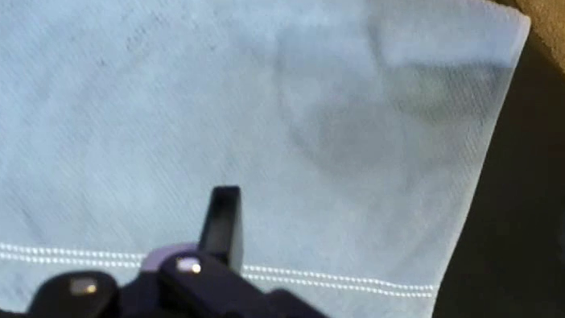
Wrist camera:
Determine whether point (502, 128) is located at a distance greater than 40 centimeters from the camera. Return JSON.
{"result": true}
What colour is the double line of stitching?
White
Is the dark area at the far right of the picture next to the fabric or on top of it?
The dark area is next to the fabric, beyond its right edge.
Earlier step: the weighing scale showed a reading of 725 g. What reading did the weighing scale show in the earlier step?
The weighing scale showed 725 g.
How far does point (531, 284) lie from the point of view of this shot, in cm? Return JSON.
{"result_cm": 56.6}
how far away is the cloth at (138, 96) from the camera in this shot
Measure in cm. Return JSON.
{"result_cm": 49.0}
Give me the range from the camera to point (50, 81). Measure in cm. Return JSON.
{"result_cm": 48.3}
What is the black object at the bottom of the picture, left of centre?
It is part of the gripper.
